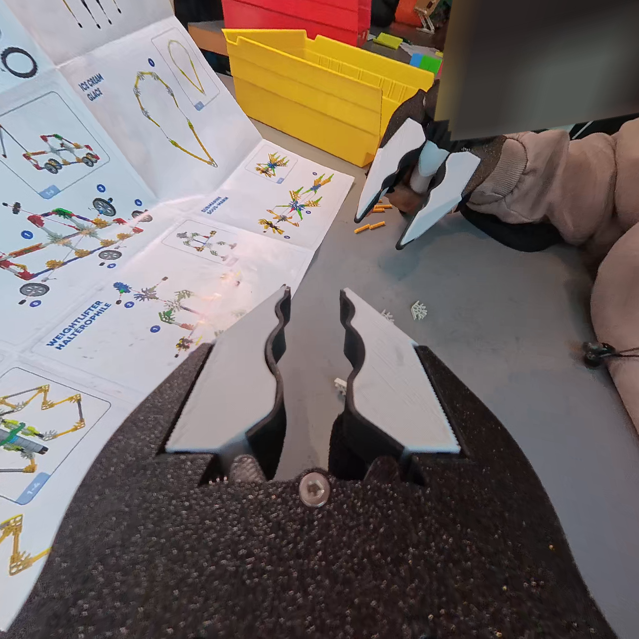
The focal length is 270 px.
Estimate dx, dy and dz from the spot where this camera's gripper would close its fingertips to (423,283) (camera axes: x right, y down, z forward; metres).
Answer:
(0.109, -0.024, 0.129)

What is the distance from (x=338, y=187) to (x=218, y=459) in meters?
0.38

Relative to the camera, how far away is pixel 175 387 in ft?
0.26

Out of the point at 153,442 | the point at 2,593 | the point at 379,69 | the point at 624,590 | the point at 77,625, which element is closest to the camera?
the point at 77,625

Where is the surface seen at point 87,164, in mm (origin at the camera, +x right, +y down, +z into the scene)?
(-204, -136, 235)

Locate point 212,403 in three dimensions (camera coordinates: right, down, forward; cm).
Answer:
(-3.0, 2.3, 7.4)

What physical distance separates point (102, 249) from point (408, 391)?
0.29 meters

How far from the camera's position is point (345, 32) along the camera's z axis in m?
0.53

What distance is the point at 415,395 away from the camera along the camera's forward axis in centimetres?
7.7

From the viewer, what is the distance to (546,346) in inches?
9.95

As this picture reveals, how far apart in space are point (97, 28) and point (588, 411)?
0.53 metres

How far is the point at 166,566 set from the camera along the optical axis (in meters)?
0.04

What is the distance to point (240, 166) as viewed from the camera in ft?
1.16

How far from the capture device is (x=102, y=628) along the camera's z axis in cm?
3.7

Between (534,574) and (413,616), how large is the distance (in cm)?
2.1

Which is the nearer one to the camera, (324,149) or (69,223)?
(69,223)

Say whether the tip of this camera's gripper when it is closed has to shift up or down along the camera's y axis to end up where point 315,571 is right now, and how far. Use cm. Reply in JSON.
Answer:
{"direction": "down", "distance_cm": 5.4}

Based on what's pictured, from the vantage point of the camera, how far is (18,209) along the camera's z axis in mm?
209

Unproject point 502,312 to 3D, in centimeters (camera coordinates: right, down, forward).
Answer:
(18.5, -0.7, 27.1)

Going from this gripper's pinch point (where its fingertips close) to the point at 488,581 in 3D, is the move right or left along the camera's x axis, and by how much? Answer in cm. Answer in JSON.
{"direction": "right", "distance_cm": 2.6}

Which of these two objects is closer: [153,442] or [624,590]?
[153,442]

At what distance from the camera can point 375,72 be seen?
495 mm

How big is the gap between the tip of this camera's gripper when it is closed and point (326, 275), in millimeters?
118

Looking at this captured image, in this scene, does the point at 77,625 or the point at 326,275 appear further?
the point at 326,275

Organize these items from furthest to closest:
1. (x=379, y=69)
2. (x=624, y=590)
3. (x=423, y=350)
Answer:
1. (x=379, y=69)
2. (x=624, y=590)
3. (x=423, y=350)

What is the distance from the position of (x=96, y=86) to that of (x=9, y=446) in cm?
28.8

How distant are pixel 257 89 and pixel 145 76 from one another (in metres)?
0.22
